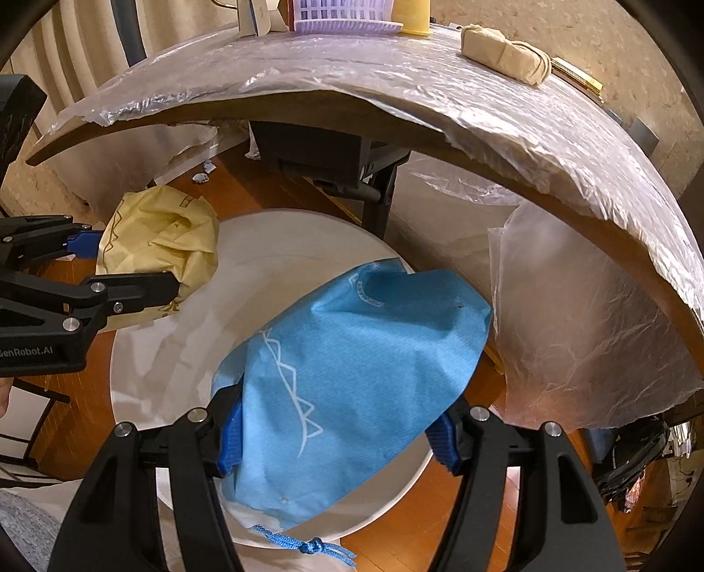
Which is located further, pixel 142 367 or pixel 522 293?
pixel 522 293

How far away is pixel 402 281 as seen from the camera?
4.14 inches

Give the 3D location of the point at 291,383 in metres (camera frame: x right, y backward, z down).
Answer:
(-0.016, -0.085, 0.028)

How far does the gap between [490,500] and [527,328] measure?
0.515 metres

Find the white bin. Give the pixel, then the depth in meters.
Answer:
(307, 232), 0.245 meters

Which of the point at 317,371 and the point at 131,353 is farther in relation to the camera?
the point at 131,353

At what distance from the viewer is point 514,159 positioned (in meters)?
0.053

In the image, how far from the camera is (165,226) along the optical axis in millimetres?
122

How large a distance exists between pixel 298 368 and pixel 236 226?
0.660 ft

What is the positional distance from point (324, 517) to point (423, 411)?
0.140 m

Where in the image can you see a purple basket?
(342, 17)

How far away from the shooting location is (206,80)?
0.217 ft

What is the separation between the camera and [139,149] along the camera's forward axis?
0.297 m

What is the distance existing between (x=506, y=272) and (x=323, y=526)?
0.568m

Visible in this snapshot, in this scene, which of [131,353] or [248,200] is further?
[248,200]

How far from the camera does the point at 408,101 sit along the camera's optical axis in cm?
5.5

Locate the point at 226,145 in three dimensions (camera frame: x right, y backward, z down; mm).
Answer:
(-712, -1415, -955)

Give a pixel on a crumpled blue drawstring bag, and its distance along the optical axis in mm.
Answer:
[357, 383], 83 mm

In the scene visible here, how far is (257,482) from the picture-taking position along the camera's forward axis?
0.074m

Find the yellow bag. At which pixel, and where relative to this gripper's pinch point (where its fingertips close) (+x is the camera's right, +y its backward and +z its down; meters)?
[162,237], offset (-0.093, 0.012, -0.067)

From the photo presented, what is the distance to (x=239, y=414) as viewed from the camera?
83 mm
